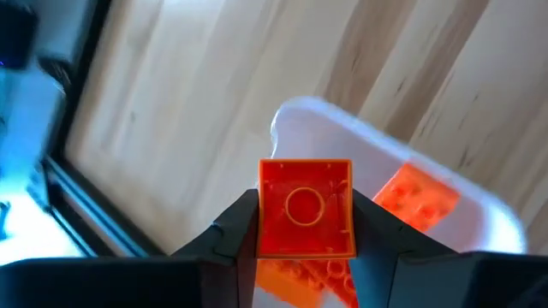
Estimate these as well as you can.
Range to the spot at 457,232? approximately 18.8 cm
Give me the depth of the spot at 276,19. approximately 25.9 cm
20 cm: is the spot at 273,243 farther than that from the camera? Answer yes or no. no
how far away is the spot at 273,243 from the spot at 400,56 approximately 18.7 cm
Looking at this photo, is the spot at 227,57 or the spot at 491,25 farther from where the picture was taken? the spot at 227,57
In this image, is the spot at 534,84 over 13 cm away from the camera? Answer yes or no. yes
Tell me the distance from the camera to the spot at 400,56. approximately 21.1 cm
